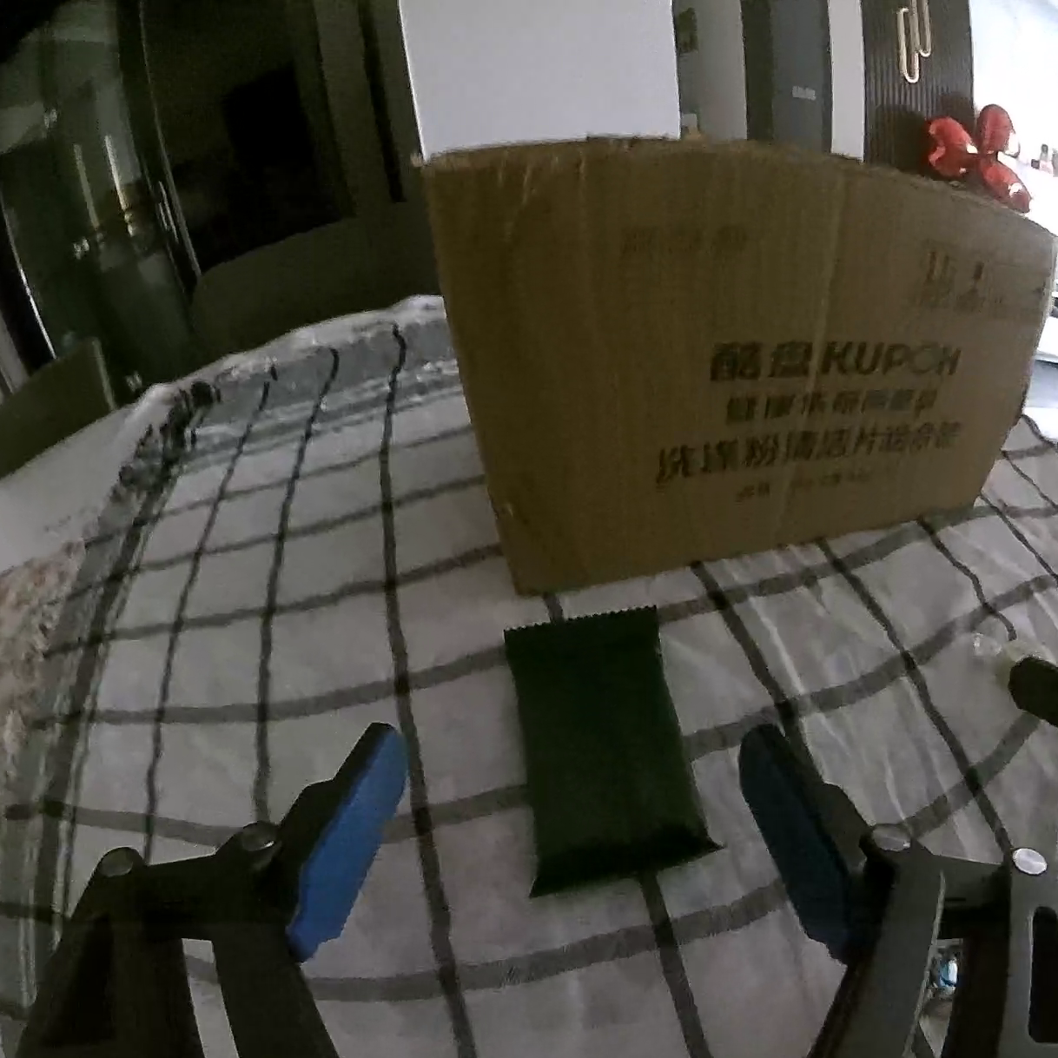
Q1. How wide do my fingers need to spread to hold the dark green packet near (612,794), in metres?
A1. About 0.047 m

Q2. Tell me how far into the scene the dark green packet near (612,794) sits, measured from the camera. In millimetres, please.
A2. About 143 mm

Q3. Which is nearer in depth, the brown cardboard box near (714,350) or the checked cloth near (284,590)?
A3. The brown cardboard box

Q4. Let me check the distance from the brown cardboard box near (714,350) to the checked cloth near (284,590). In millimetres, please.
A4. About 201 mm

